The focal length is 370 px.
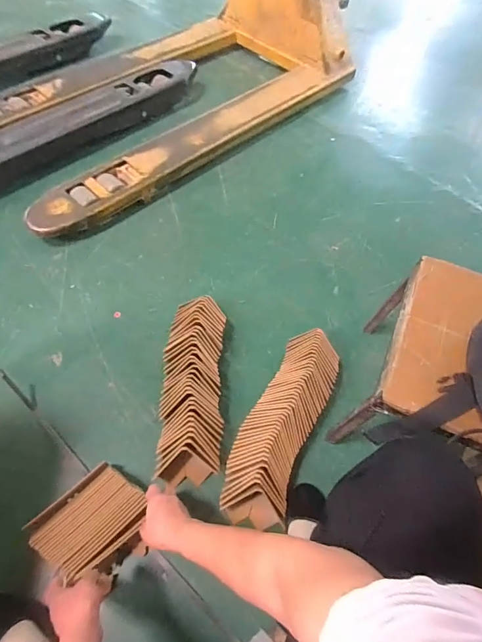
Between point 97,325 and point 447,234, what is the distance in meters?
1.052

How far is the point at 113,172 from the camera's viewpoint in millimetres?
1096

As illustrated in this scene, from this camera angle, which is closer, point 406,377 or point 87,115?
point 406,377

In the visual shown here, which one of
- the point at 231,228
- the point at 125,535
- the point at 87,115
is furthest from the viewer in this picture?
the point at 87,115

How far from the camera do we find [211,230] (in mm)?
1088

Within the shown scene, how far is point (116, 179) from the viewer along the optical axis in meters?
1.087

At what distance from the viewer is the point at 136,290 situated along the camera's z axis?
3.132 ft

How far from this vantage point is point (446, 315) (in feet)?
2.020

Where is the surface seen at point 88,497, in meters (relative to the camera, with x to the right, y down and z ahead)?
(-0.267, 0.310, 0.654)

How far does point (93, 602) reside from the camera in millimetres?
481

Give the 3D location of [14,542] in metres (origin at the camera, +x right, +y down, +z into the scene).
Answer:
(-0.399, 0.390, 0.655)

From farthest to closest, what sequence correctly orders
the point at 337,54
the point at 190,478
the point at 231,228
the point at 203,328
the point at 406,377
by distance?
the point at 337,54
the point at 231,228
the point at 203,328
the point at 190,478
the point at 406,377

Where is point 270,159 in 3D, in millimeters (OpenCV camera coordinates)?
(102, -564, 1301)

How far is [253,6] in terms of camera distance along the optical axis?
1.531 meters

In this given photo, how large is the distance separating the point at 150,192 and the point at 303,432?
808 mm

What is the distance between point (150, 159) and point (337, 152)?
65.6 centimetres

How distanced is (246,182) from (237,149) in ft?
0.520

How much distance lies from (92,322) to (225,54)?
4.634 feet

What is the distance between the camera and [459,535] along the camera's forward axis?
0.347 metres

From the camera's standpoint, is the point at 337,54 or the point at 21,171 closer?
the point at 21,171

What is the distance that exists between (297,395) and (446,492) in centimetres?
39.1

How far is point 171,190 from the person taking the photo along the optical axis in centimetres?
115.5

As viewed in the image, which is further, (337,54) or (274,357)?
(337,54)
